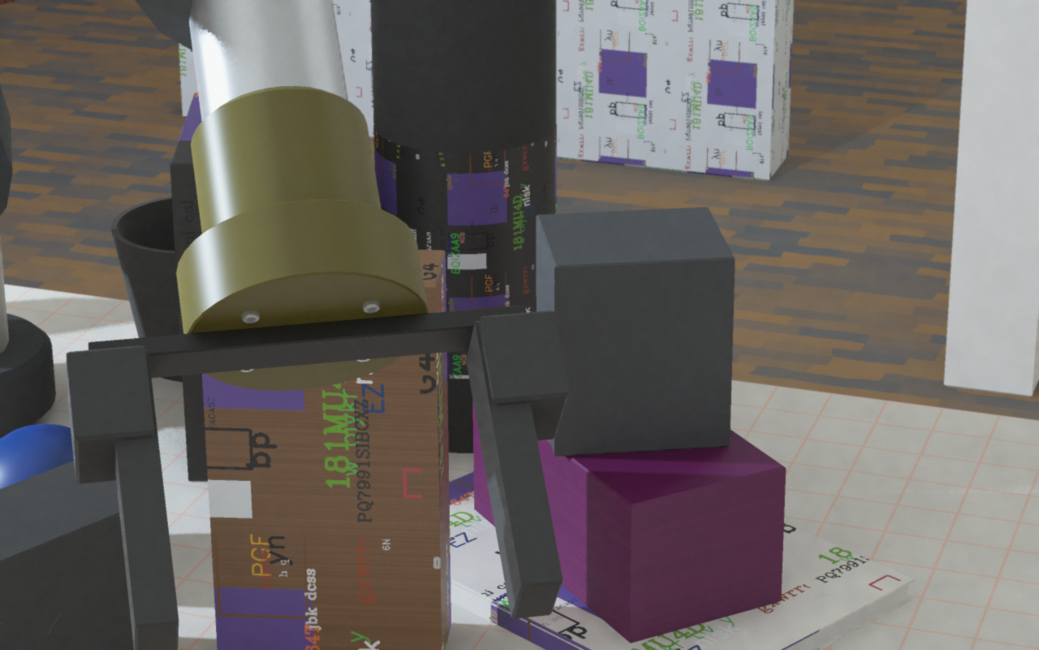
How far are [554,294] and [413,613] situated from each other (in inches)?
5.71

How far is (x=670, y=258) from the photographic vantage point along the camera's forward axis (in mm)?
1134

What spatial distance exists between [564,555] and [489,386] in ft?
1.394

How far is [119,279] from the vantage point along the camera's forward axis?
3.448m

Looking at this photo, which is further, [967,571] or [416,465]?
[967,571]

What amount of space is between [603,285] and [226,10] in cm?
35.4

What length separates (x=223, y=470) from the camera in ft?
3.671

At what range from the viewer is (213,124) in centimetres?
79.2

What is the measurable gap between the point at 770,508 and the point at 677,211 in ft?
0.442

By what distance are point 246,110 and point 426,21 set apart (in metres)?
0.477

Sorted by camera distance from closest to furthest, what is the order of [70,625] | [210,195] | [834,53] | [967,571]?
[210,195] → [70,625] → [967,571] → [834,53]

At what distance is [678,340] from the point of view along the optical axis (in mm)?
1146

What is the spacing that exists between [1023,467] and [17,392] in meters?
0.492

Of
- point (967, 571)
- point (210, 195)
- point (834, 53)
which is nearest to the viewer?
point (210, 195)

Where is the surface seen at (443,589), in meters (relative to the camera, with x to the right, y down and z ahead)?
(-0.032, 0.110, 1.144)

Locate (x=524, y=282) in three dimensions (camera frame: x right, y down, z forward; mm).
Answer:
(3, -20, 1314)

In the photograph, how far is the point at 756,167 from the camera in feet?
12.342

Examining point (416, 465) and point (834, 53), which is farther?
point (834, 53)

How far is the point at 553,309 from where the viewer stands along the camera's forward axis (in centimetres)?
113.6

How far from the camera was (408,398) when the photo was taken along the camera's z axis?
3.609 feet

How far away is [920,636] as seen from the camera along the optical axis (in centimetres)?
117.0

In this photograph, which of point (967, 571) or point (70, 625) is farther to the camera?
point (967, 571)

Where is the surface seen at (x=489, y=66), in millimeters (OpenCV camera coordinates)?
(-14, -119, 1263)
